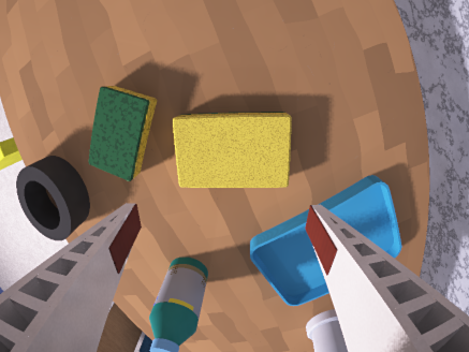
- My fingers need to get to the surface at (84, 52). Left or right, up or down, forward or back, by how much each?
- Estimate: 17.0 cm to the left, 9.7 cm up and 18.6 cm forward.
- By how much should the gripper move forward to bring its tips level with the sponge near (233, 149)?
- Close to 13.9 cm.
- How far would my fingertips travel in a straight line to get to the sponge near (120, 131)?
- Approximately 18.4 cm.
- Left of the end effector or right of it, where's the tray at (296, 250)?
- Easy: right.
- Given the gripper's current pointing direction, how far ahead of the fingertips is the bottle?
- Approximately 7.7 cm.
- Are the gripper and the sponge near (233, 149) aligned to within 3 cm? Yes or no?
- yes
